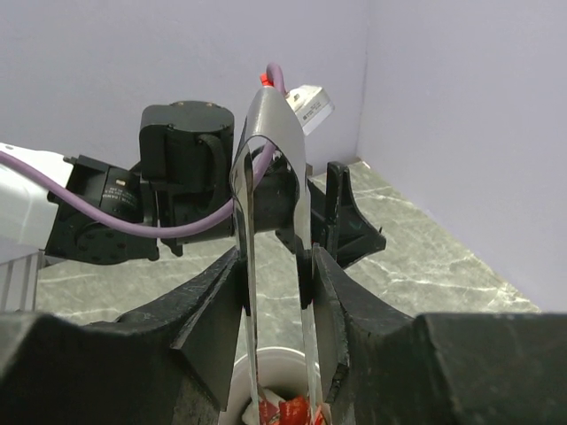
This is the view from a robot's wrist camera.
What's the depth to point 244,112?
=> roughly 67.0 cm
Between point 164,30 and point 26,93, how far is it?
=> roughly 22.1 cm
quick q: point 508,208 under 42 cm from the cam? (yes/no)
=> no
